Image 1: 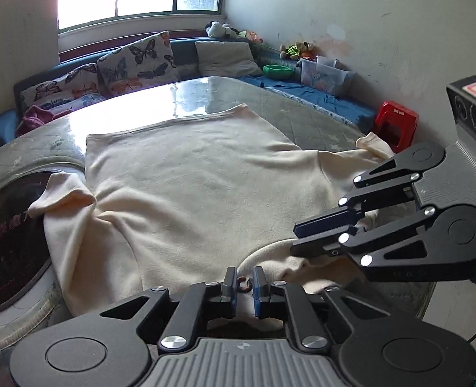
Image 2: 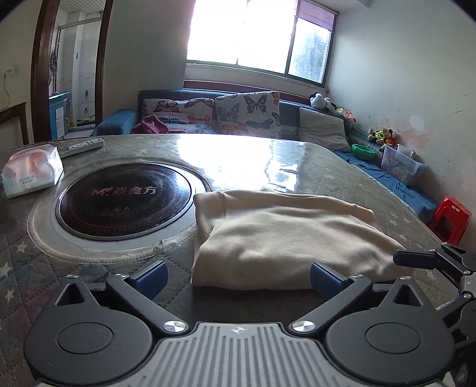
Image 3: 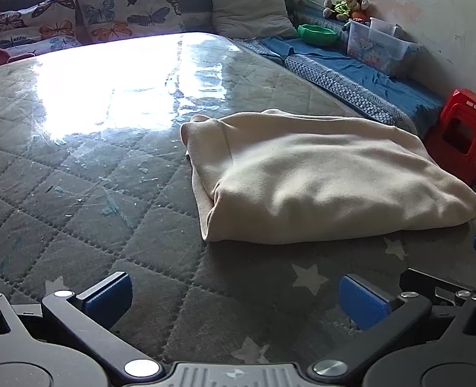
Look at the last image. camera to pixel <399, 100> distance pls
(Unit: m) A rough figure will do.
1.4 m from the camera.
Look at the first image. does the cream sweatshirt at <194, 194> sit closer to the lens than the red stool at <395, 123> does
yep
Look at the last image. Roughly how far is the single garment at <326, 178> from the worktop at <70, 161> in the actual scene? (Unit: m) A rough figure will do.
Somewhere around 0.2 m.
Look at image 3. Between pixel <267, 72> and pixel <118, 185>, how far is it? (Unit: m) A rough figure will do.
Straight line: 0.4 m.
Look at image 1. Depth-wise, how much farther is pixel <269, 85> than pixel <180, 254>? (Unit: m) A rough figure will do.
By about 1.6 m.
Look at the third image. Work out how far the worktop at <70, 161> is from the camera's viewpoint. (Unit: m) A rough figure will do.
Somewhere near 0.3 m.
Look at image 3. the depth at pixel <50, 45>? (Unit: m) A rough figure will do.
1.3 m.
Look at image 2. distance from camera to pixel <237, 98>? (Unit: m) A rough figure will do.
Pixel <237, 98> sits about 1.8 m away.
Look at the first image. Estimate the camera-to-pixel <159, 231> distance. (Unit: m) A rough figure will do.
I'd say 0.2 m.
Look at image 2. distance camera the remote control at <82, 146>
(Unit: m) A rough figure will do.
Roughly 0.4 m from the viewpoint.
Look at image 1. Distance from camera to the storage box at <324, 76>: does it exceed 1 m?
yep
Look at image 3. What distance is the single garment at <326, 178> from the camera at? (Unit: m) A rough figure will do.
I'd estimate 0.3 m.
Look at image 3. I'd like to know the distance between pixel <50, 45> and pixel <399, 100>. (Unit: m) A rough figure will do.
Straight line: 1.8 m.
